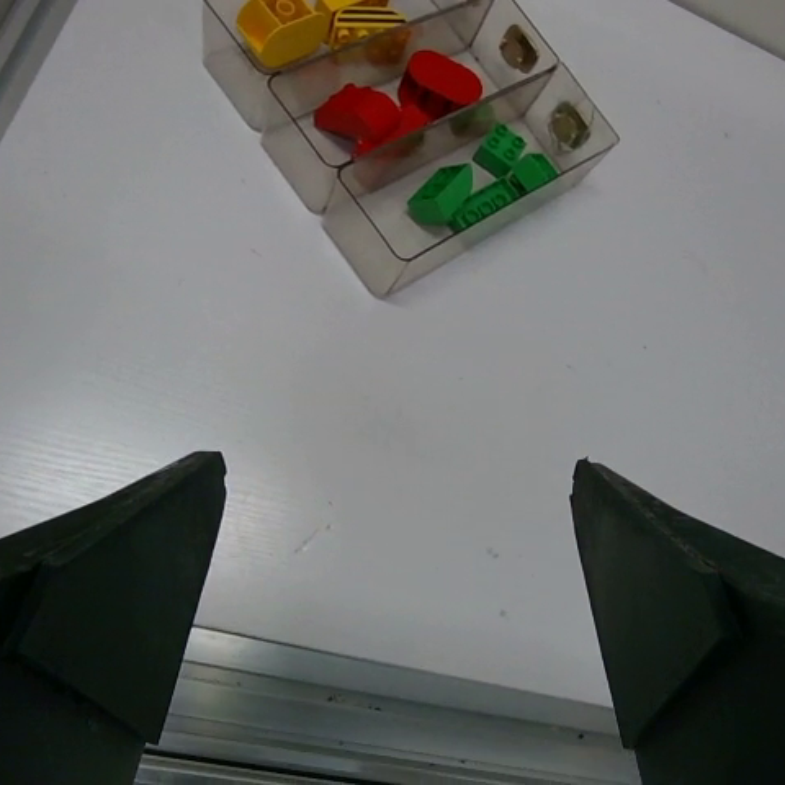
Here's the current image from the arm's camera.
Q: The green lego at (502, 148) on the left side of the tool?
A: no
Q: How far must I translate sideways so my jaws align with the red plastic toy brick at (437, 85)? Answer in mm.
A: 16 mm right
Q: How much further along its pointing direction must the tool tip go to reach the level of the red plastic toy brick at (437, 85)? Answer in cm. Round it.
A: 43 cm
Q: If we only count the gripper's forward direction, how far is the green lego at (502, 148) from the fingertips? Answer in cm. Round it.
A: 41 cm
